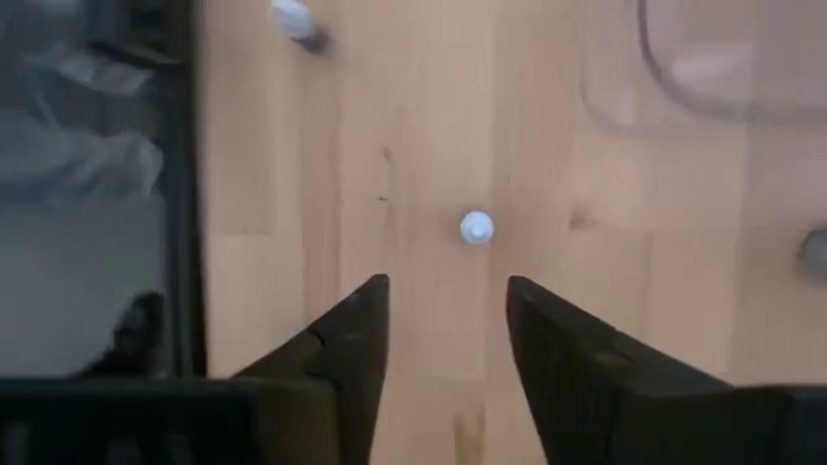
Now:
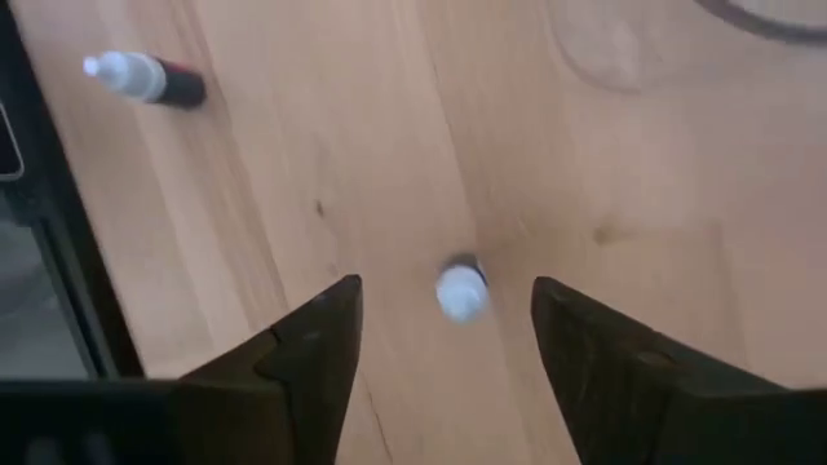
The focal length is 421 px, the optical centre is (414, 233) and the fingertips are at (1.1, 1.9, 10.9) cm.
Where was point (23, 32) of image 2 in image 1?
out of view
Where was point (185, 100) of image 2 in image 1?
[314, 46]
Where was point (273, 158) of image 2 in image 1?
[363, 108]
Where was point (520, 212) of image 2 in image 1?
[525, 189]
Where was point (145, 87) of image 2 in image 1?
[298, 28]
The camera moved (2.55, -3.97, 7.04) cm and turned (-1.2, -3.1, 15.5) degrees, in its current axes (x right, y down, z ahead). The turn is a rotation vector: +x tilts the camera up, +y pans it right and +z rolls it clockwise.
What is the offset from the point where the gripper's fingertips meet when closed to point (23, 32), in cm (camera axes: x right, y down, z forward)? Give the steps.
Same point in image 1: out of view, so can't triangulate
Estimated depth ≈ 19.8 cm
Right of the camera ≈ -18.6 cm
Down from the camera ≈ -9.5 cm
Offset = (right, down, depth) − fingertips = (-18.6, -9.5, 19.8) − (1.1, 1.9, 10.9) = (-19.7, -11.4, 8.9) cm
Between the fingers? no
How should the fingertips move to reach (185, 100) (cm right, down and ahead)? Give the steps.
Same point in image 1: (314, 46)
Lens distortion: small
Corrected for the turn = (314, 46) rotated by (1.2, 3.1, -15.5) degrees = (290, 69)
Parallax in x = 290 − 185 = 105 px
Pixels from centre = 290 − 414 = -124 px
Depth = (focal length × move right − pixels from centre × move ahead) ÷ parallax = (421 × 2.55 − (-124) × 7.04) ÷ 105 = (1073.55 − (-872.96)) ÷ 105 = 1946.51 ÷ 105 = 18.5 cm
Right of the camera = (x − centre x) × depth ÷ focal length = (185 − 414) × 18.5 ÷ 421 = -10.1 cm
Down from the camera = (y − centre y) × depth ÷ focal length = (100 − 233) × 18.5 ÷ 421 = -5.8 cm
Offset = (right, down, depth) − fingertips = (-10.1, -5.8, 18.5) − (1.1, 1.9, 10.9) = (-11.2, -7.7, 7.6) cm
Between the fingers? no
